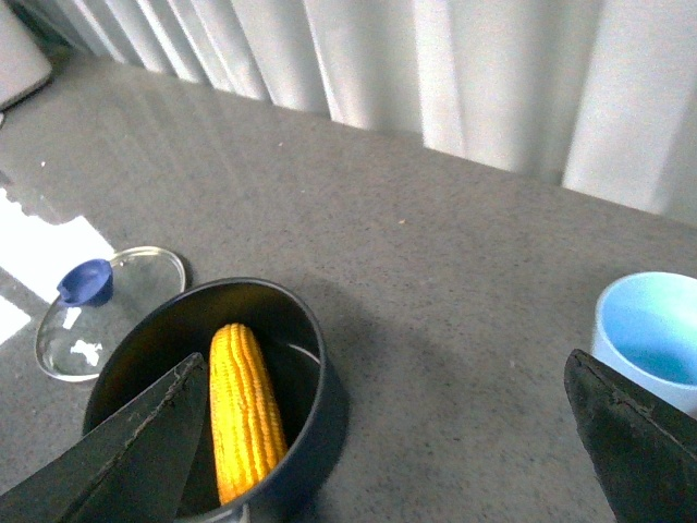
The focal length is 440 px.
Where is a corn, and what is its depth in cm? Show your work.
Position in the image: (251, 446)
Opposite edges: (211, 415), (278, 409)
Apparent size = √((278 − 211)² + (415 − 409)²) = 67 px
Actual size ≈ 4.8 cm
Distance from the camera = focal length × actual size ÷ apparent size = 440 × 4.8 ÷ 67 = 31.5 cm
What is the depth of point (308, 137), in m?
0.64
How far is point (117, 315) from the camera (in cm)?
46.8
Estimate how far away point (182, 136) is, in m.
0.73
